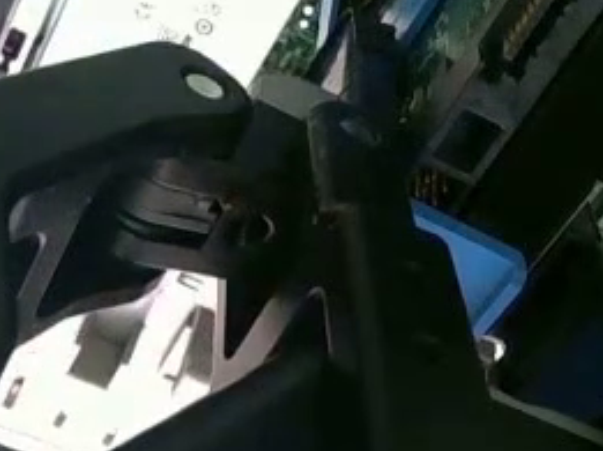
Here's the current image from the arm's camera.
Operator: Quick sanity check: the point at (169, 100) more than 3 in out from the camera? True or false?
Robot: true
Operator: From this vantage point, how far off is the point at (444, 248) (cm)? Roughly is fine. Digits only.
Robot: 10
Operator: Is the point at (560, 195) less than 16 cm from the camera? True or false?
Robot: true
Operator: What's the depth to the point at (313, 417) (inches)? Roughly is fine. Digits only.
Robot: 3
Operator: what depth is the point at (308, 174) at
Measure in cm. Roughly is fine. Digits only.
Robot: 11
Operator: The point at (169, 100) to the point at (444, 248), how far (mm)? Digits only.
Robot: 34
